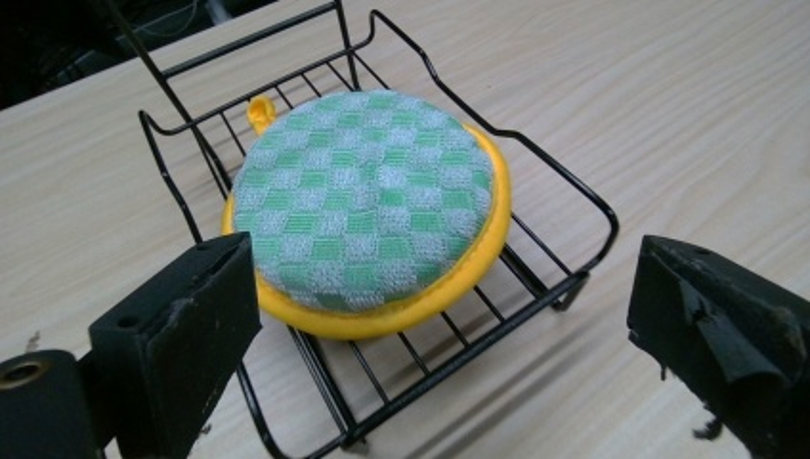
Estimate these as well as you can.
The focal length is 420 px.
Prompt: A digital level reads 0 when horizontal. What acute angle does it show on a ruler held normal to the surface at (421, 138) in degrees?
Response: about 87°

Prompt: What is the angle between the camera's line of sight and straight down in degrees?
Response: about 32°

